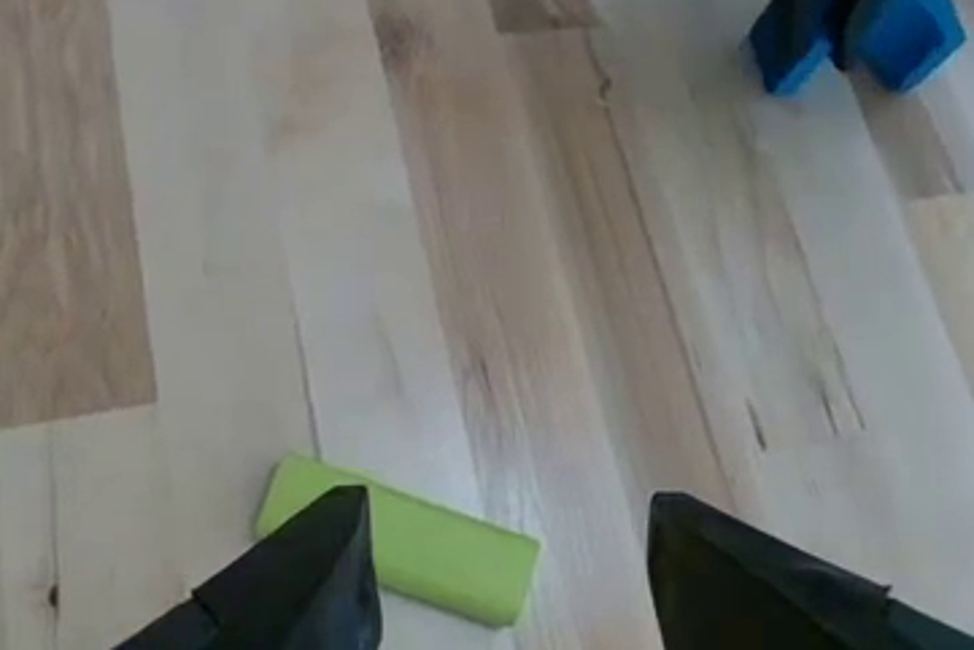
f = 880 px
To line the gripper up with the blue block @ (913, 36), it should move 6.3 in to the right and 2.4 in up.
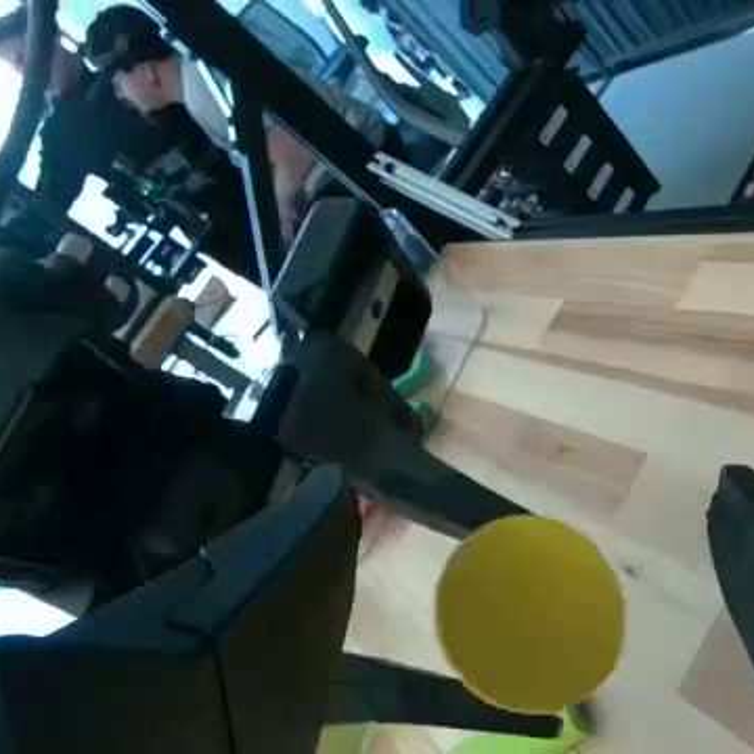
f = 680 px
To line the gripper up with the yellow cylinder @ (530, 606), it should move 0.0 in to the left and 0.4 in down.
